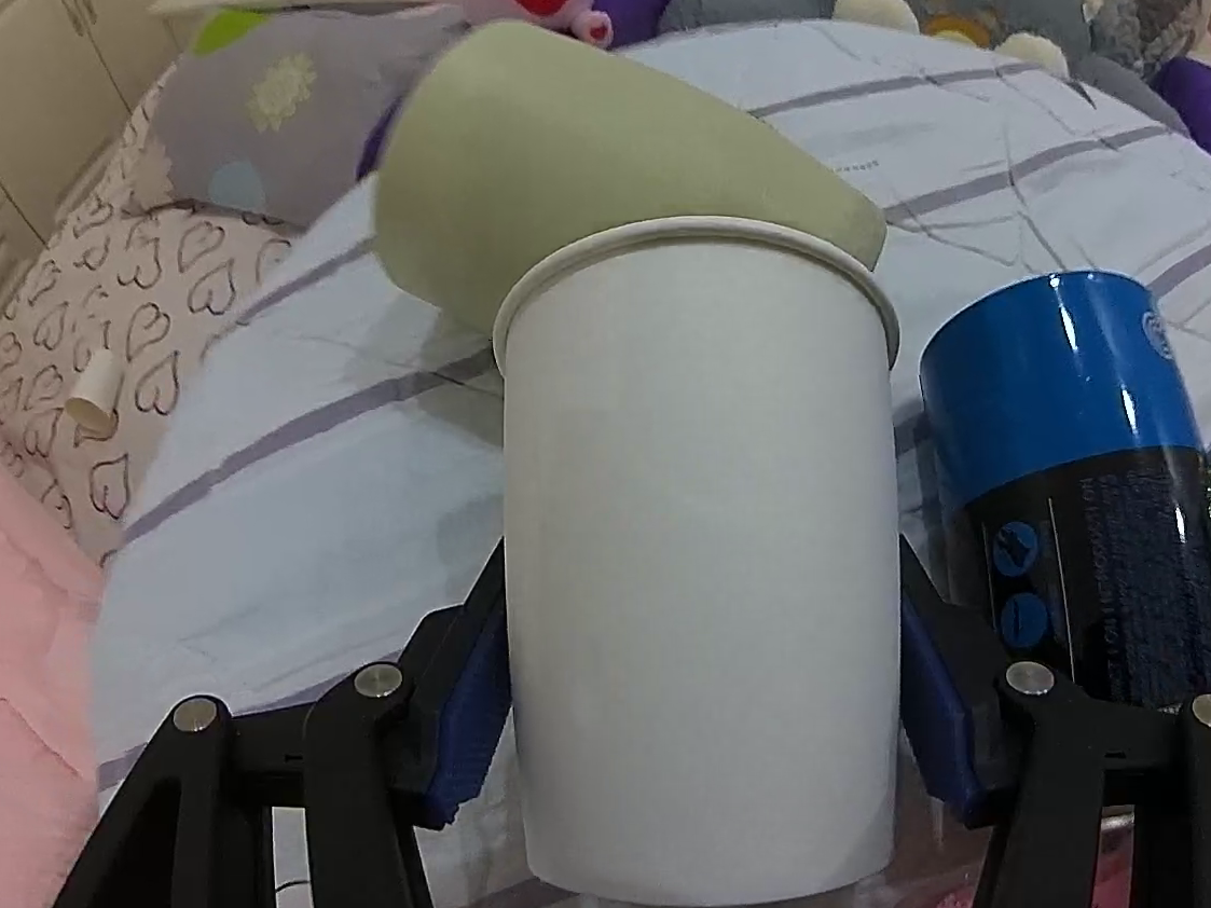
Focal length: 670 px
the white paper cup at (703, 575) to the pale green cup at (585, 176) straight line ... 3.2in
the white paper cup at (703, 575) width, estimated ... 2.2in
the white paper cup at (703, 575) depth value ... 3.0in
